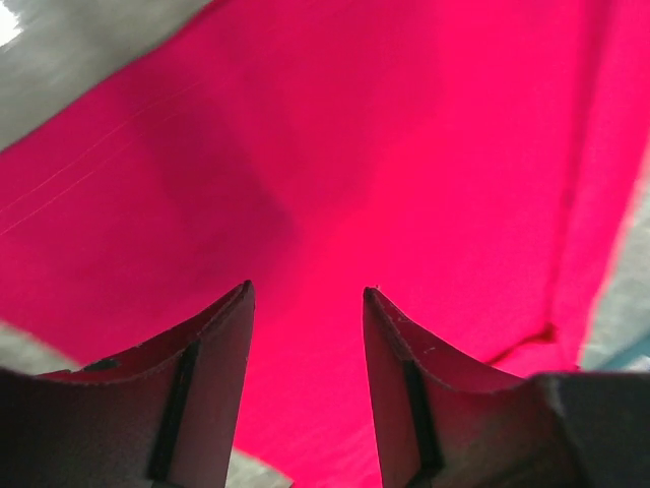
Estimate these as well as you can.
**Is the camera closer to pixel [490, 344] than to pixel [606, 36]?
[A] No
[B] Yes**
[A]

**How far apart are pixel [111, 300] and pixel [606, 36] in real space, point to point?
[A] 28.7cm
[B] 19.2cm**
[A]

**So how far away from us is pixel [298, 194] in this picture?
[A] 12.9cm
[B] 19.2cm
[C] 8.7cm**
[B]

**Please compare pixel [111, 300] and pixel [335, 310] and say which is nearer to the camera.
[A] pixel [335, 310]
[B] pixel [111, 300]**
[B]

